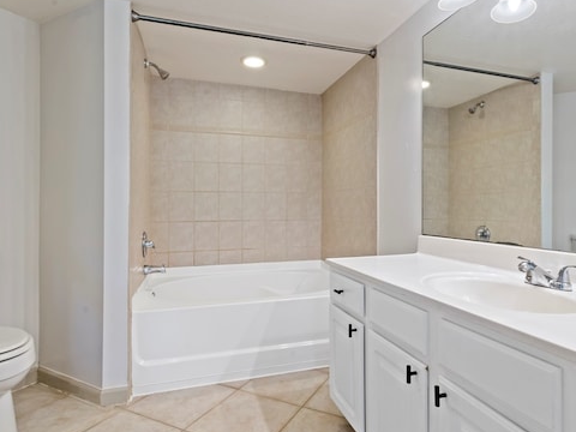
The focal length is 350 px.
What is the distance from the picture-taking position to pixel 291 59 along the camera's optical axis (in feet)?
8.57

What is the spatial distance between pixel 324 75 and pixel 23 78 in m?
2.03

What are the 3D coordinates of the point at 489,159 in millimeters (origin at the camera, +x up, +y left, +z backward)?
(263, -929, -1560)

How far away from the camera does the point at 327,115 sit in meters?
3.29

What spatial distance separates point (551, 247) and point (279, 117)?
8.35ft

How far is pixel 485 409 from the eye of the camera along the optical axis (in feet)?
2.64

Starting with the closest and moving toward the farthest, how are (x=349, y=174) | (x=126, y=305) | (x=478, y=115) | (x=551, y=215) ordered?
1. (x=551, y=215)
2. (x=478, y=115)
3. (x=126, y=305)
4. (x=349, y=174)

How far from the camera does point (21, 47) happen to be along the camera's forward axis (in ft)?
6.85

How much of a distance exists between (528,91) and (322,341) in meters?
1.80

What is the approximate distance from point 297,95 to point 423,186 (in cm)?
184

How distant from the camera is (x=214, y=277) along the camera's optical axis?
2.95 metres

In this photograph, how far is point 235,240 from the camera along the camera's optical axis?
127 inches

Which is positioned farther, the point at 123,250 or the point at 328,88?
the point at 328,88

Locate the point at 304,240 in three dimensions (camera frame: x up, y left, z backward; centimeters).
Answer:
(-24, -17, -341)

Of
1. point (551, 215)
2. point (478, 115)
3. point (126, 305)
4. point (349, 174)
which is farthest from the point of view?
point (349, 174)

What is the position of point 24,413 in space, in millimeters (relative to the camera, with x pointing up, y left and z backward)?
(-1000, 1328, -1859)

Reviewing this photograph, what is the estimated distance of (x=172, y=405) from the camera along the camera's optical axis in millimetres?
1917

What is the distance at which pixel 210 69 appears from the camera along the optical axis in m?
2.82

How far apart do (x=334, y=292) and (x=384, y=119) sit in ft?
4.16

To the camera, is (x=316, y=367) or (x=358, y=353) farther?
(x=316, y=367)

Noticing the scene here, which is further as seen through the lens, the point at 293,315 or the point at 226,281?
the point at 226,281

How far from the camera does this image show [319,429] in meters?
1.66

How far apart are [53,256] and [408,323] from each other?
201cm
